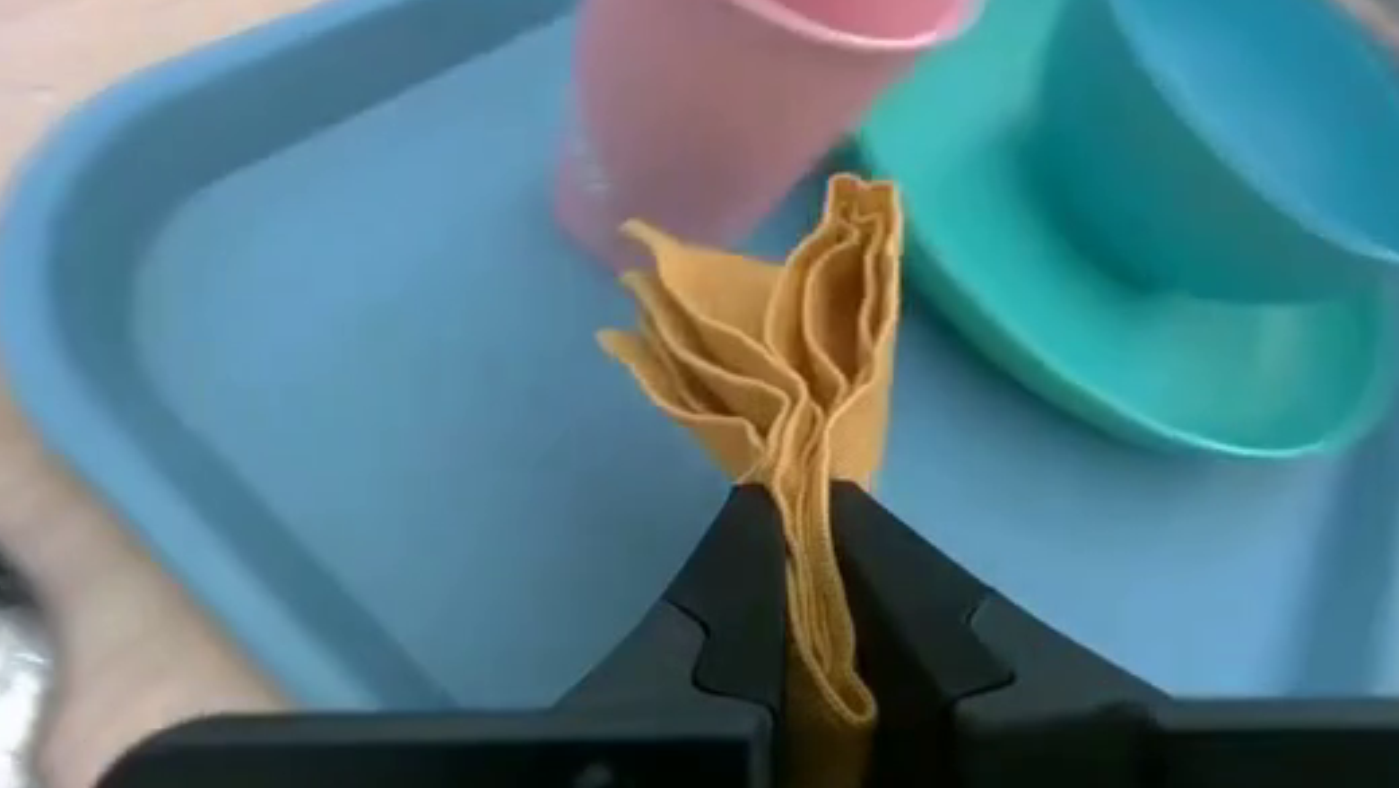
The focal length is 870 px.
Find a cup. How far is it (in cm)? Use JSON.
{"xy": [1300, 154], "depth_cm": 32.7}
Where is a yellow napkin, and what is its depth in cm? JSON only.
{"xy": [757, 356], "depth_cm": 11.9}
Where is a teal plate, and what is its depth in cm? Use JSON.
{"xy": [1246, 380], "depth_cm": 32.8}
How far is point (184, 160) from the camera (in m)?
0.213
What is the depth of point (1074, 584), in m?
0.276
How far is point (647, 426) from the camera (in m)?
0.236
